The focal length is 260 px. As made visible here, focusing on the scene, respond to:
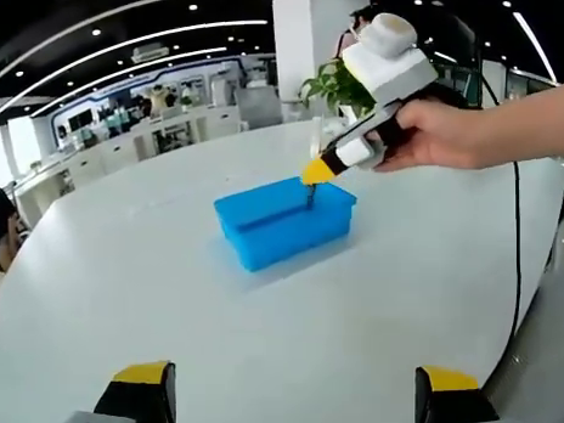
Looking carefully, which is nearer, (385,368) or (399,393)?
(399,393)

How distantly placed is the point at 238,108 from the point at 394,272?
2.551 m

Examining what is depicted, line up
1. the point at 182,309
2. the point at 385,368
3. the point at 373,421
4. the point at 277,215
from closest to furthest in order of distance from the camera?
the point at 373,421 < the point at 385,368 < the point at 182,309 < the point at 277,215

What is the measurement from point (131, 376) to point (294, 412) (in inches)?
5.56

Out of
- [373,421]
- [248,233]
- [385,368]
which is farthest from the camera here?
[248,233]

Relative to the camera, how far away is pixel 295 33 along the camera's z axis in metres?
2.674

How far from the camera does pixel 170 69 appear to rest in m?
4.245

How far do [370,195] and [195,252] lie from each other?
0.322 metres

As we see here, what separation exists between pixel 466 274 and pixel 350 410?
224 mm

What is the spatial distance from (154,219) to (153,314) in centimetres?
25.7

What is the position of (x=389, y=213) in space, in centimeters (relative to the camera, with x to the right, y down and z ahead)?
(17.7, 0.0, 39.7)

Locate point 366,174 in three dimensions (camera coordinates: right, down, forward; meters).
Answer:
(0.189, -0.087, 0.554)

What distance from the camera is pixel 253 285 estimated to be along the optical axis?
0.288 m

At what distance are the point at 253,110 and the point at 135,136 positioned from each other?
124.9cm

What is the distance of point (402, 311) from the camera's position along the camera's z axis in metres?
0.227

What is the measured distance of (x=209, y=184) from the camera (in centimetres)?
59.1

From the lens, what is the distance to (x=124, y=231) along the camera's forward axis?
44.4 cm

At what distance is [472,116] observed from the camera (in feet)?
0.551

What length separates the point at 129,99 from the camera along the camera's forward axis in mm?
4037

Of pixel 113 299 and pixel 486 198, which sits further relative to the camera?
pixel 486 198

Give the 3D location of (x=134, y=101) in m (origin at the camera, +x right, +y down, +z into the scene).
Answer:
(-2.877, -2.223, 4.087)

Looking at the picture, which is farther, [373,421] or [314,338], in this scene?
[314,338]

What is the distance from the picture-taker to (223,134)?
8.445 feet
